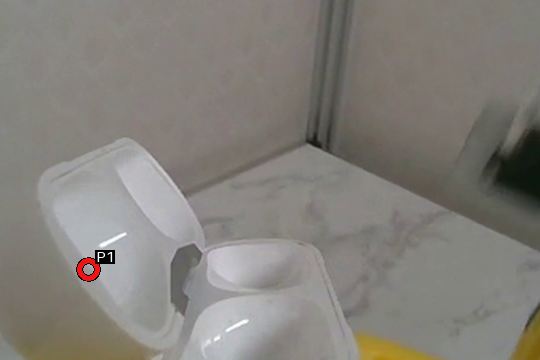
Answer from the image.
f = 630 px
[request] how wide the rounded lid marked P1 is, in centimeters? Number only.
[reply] 2.2
